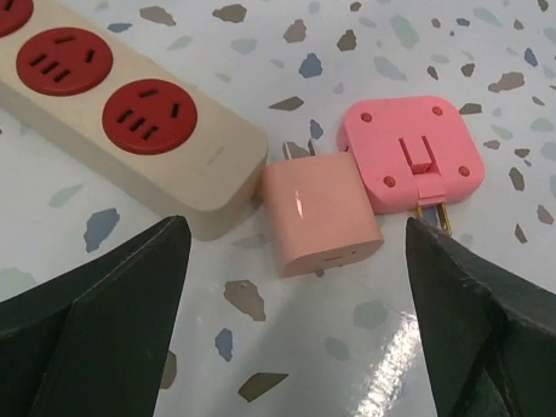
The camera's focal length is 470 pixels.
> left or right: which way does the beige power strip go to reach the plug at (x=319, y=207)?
right
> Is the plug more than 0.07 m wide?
no
